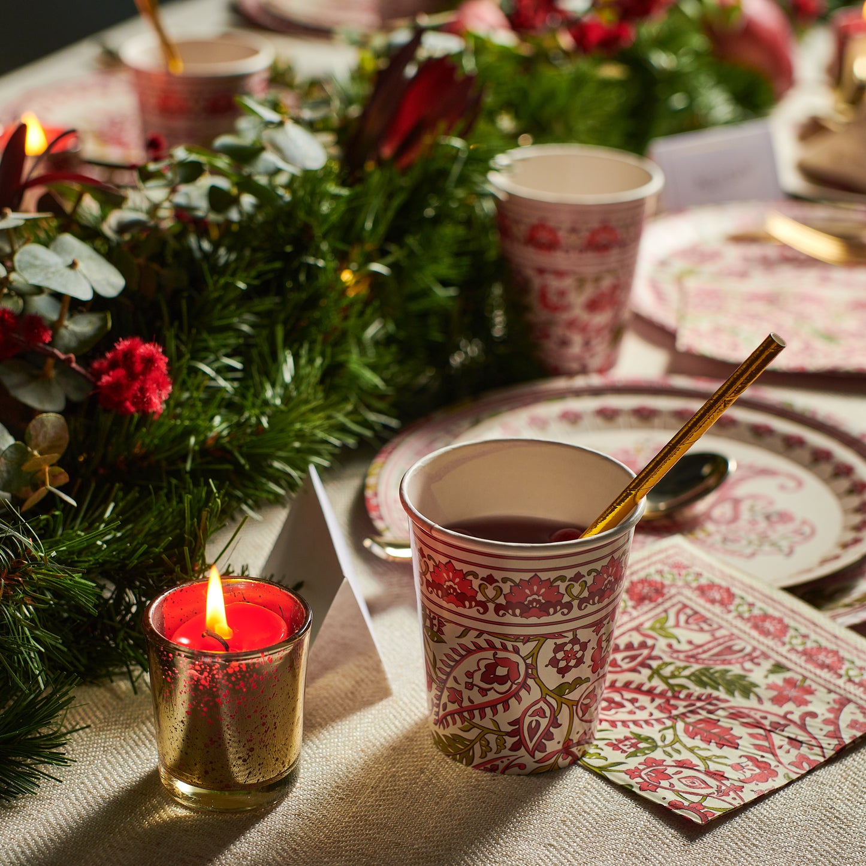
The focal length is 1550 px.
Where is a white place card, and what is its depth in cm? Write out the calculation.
Pixel: (319, 585)
Opposite edges: (277, 507), (374, 702)
Apparent size = sqrt((374 - 277)**2 + (702 - 507)**2) = 218 px
True size ~ 8.1 cm
Depth = focal length * true size / apparent size = 1550 * 8.1 / 218 = 57.6 cm
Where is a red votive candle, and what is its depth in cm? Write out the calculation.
Pixel: (227, 690)
Opposite edges: (227, 809), (229, 578)
Apparent size = sqrt((229 - 227)**2 + (809 - 578)**2) = 231 px
True size ~ 7.5 cm
Depth = focal length * true size / apparent size = 1550 * 7.5 / 231 = 50.3 cm
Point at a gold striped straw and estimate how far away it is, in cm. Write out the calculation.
Pixel: (688, 435)
Opposite edges: (587, 536), (779, 337)
Apparent size = sqrt((779 - 587)**2 + (536 - 337)**2) = 277 px
True size ~ 9.0 cm
Depth = focal length * true size / apparent size = 1550 * 9.0 / 277 = 50.4 cm
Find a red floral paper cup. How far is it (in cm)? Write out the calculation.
Pixel: (515, 600)
Opposite edges: (515, 439), (517, 772)
Apparent size = sqrt((517 - 515)**2 + (772 - 439)**2) = 333 px
True size ~ 11.1 cm
Depth = focal length * true size / apparent size = 1550 * 11.1 / 333 = 51.7 cm
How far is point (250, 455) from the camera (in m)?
0.62
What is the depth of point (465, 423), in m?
0.76
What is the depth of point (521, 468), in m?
0.56
